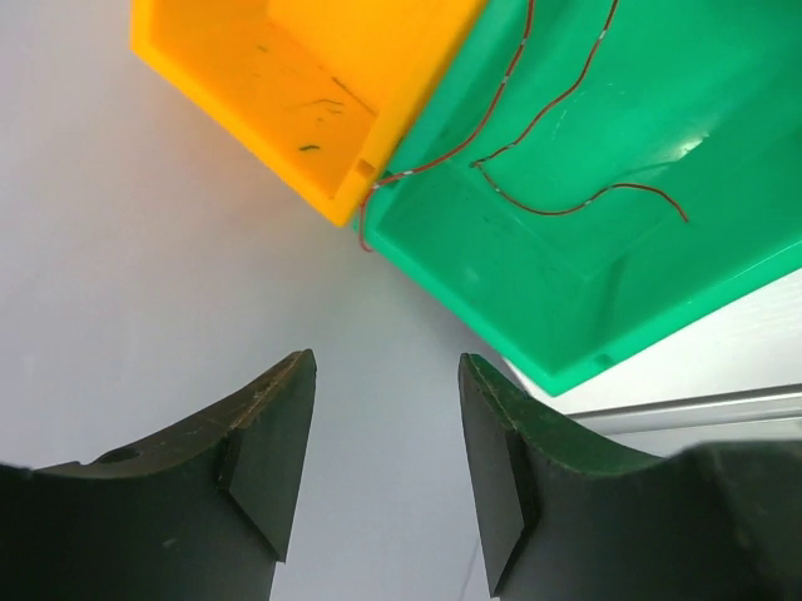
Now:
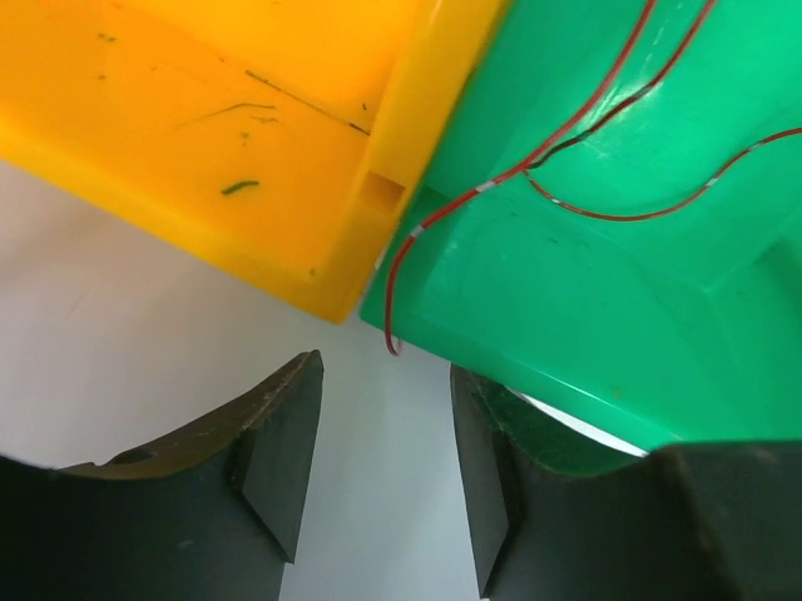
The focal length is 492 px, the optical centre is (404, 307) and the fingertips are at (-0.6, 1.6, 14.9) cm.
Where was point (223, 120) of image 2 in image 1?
[311, 108]
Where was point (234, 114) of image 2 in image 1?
[318, 105]
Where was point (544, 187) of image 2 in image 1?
[490, 178]
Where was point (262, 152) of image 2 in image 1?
[327, 131]
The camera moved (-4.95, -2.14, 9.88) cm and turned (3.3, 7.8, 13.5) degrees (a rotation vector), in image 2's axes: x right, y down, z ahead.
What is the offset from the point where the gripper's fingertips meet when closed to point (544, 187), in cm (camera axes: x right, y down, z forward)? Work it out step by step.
In image 1: (490, 178)
Lens distortion: small
Corrected for the turn = (490, 178) rotated by (-3.3, -7.8, -13.5) degrees = (394, 201)
Disparity in x = 394 - 544 = -150 px
Pixels from centre = 394 - 404 = -10 px
Depth = (focal length * move right - pixels from centre * move ahead) / disparity = (492 * (-4.95) - (-10) * 9.88) / (-150) = (-2435.4 - (-98.8)) / (-150) = -2336.6 / (-150) = 15.6 cm
Right of the camera = (x - centre x) * depth / focal length = (544 - 404) * 15.6 / 492 = 4.4 cm
Down from the camera = (y - centre y) * depth / focal length = (187 - 307) * 15.6 / 492 = -3.8 cm
Offset = (right, down, depth) - fingertips = (4.4, -3.8, 15.6) - (-0.6, 1.6, 14.9) = (5.0, -5.4, 0.7) cm
Between the fingers? no
